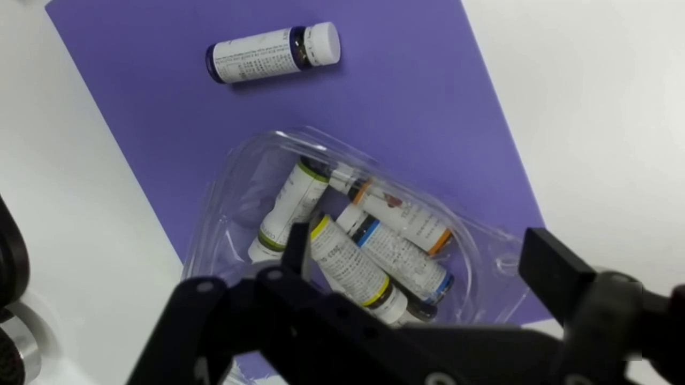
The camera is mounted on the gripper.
The distance between the lens and the loose bottle at pixel (273, 53) is 22.2 centimeters.
The distance from the loose bottle at pixel (273, 53) to the purple sheet at pixel (401, 80) is 7.5 centimeters.
A ruler laid along the loose bottle at pixel (273, 53) would read about 8.2 centimeters.
